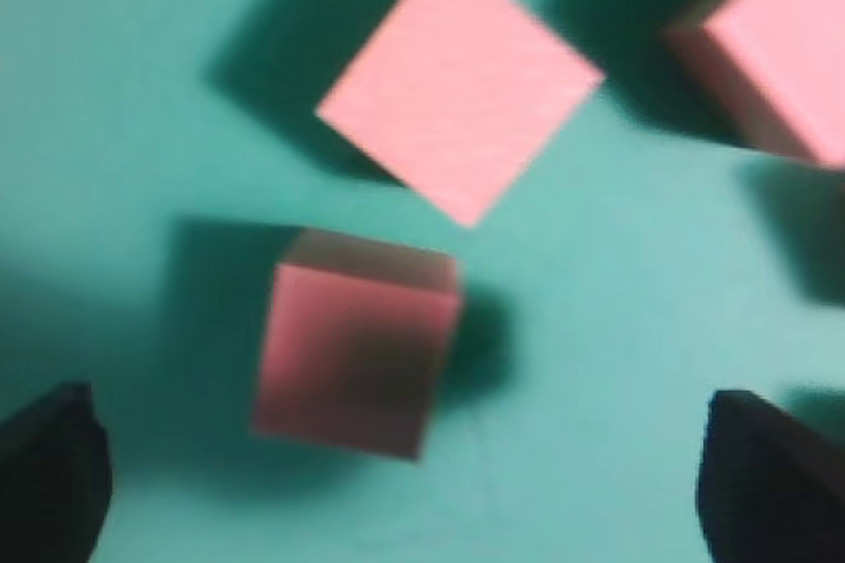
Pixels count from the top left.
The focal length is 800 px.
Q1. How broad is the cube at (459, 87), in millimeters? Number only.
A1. 30

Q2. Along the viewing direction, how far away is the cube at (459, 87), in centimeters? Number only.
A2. 12.0

